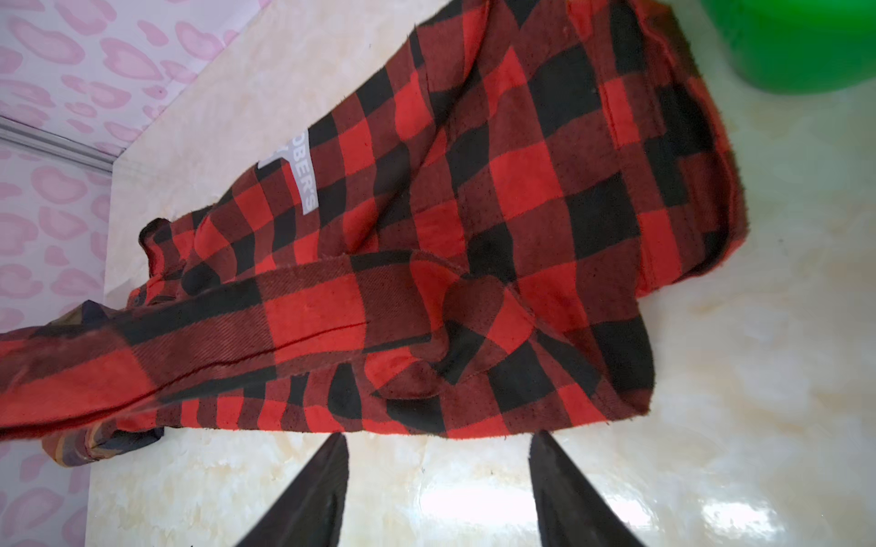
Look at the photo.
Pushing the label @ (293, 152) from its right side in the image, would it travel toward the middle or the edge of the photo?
the edge
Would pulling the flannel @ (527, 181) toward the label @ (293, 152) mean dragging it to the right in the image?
no
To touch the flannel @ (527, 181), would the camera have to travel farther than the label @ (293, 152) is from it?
no
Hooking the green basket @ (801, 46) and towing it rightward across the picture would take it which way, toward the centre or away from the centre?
away from the centre
